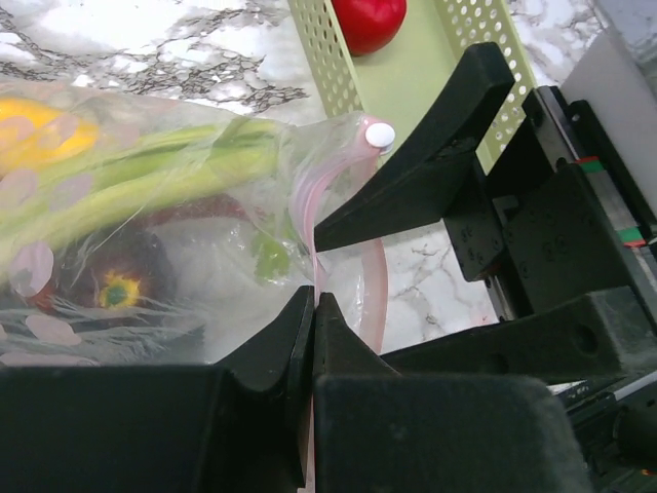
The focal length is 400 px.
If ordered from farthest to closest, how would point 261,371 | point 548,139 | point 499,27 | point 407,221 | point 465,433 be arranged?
point 499,27 > point 407,221 > point 548,139 > point 261,371 > point 465,433

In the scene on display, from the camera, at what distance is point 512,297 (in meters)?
0.184

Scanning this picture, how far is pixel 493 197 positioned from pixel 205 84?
1.011 ft

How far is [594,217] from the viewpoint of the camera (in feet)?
0.373

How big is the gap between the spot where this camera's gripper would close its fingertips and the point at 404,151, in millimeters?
74

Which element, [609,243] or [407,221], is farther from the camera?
[407,221]

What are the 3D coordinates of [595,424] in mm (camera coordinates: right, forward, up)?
(302, 454, -198)

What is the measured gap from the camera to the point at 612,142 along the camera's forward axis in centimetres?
11.9

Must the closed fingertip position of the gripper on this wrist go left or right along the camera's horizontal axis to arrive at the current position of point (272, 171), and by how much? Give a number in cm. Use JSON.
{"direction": "left", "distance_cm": 3.6}

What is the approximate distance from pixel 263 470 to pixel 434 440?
0.039 meters

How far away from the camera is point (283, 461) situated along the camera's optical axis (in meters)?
0.067

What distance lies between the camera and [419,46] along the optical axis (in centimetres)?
47.1

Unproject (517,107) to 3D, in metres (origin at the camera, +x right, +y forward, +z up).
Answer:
(0.202, 0.432, 0.156)

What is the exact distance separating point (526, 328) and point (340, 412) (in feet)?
0.354

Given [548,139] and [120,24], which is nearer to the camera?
[548,139]

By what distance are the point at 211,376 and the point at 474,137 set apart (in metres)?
0.146

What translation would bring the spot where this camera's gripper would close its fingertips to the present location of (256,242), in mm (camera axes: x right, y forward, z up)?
(-49, 148, 25)

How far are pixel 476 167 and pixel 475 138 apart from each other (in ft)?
0.075

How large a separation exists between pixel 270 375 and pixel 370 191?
0.398ft

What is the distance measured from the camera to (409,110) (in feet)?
1.475

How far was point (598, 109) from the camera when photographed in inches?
4.77

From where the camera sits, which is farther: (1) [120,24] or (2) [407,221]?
(1) [120,24]

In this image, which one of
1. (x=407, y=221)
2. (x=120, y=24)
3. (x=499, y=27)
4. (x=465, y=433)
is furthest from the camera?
(x=499, y=27)

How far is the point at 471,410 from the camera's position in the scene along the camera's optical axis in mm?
31

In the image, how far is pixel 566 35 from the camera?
575 millimetres

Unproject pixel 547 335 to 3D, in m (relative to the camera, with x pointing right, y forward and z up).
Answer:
(0.062, 0.115, -0.024)

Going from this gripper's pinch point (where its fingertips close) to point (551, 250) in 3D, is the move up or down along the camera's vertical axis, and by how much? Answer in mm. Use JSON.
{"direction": "up", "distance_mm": 19}
